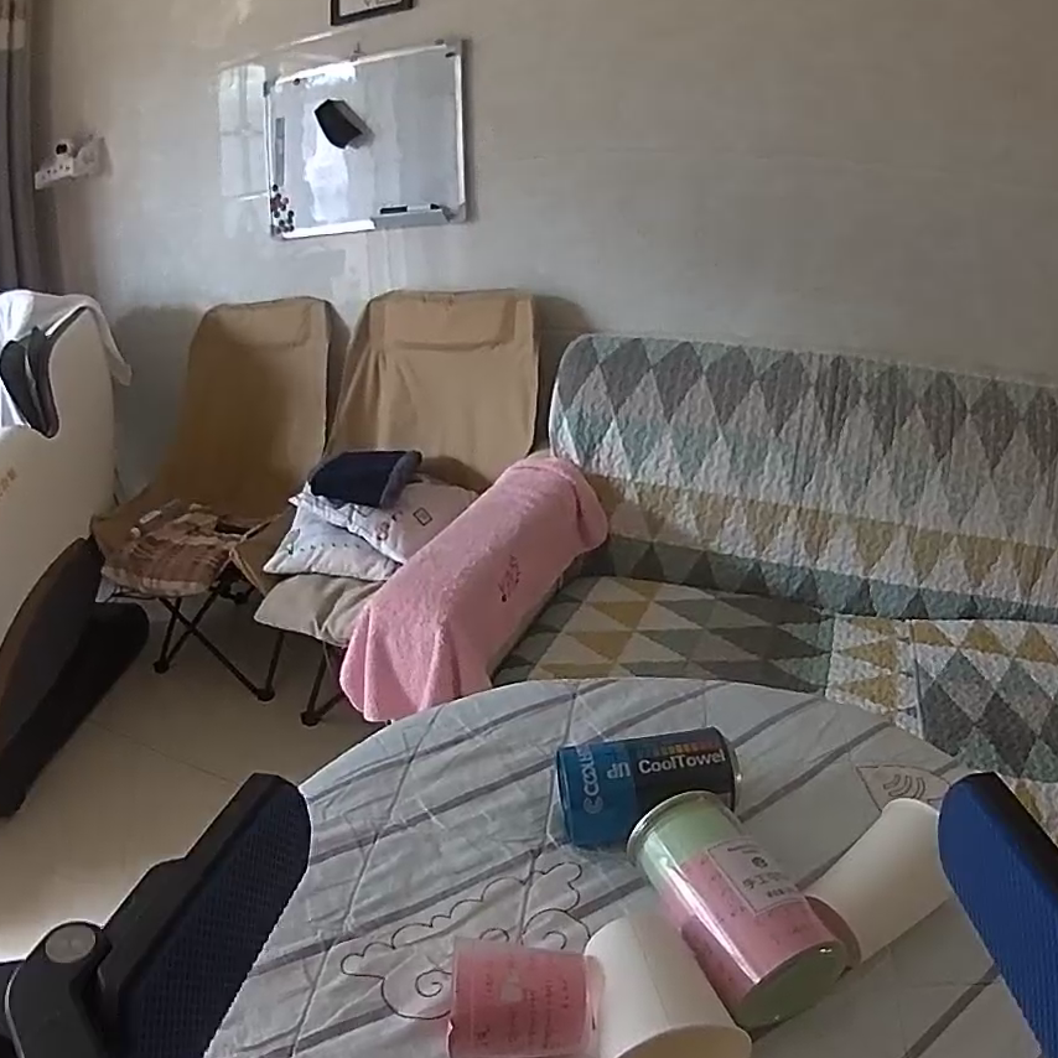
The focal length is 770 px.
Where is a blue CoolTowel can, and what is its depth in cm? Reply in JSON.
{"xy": [646, 782], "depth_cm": 46.2}
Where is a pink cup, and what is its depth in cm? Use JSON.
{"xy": [519, 1002], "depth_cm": 31.9}
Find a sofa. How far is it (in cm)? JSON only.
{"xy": [909, 538], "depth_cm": 137.7}
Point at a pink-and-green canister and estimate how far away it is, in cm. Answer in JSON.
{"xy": [742, 909], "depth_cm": 36.1}
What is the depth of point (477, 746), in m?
0.56
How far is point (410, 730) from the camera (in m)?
0.58
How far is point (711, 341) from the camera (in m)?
1.58
